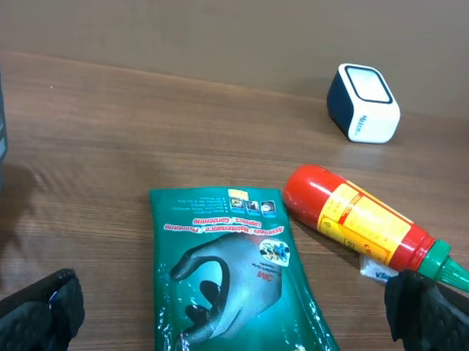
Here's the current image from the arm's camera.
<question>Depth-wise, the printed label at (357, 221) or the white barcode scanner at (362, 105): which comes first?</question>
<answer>printed label</answer>
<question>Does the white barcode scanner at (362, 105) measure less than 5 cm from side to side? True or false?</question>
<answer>False.</answer>
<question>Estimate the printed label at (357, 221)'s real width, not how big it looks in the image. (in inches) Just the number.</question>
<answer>2.0</answer>
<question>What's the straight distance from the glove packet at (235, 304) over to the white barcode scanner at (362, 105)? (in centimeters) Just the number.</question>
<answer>38.4</answer>
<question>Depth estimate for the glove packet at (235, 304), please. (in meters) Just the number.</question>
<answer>0.244</answer>
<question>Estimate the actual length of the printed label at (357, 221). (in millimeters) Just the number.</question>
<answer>72</answer>
